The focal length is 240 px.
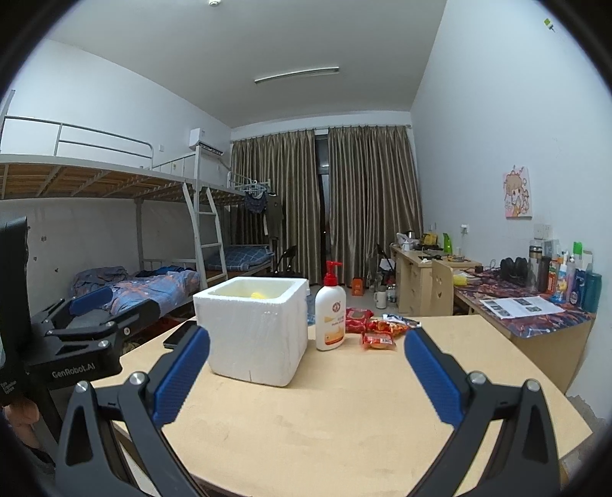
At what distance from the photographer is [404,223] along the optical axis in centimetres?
351.3

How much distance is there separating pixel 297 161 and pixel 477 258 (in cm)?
321.2

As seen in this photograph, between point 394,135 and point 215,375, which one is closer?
point 215,375

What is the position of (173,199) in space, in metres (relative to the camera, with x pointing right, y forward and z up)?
(-1.688, 2.568, 0.779)

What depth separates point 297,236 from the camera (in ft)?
12.954

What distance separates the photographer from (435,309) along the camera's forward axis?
3.578ft

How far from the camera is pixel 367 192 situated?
11.821 feet

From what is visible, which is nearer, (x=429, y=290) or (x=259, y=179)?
(x=429, y=290)

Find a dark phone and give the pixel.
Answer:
[179, 333]

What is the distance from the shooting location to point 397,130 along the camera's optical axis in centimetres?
333.2

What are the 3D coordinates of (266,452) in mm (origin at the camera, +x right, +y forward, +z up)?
(-50, 219, -242)

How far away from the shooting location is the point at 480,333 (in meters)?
0.475

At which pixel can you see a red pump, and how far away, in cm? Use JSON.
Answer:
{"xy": [331, 317], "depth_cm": 48.9}

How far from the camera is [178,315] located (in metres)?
2.165

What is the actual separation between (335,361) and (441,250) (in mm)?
2467

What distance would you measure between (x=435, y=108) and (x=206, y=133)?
350.2 cm

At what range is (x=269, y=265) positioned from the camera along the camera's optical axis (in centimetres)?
379.1

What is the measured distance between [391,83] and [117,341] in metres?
3.773

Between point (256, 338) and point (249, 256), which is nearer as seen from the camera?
point (256, 338)
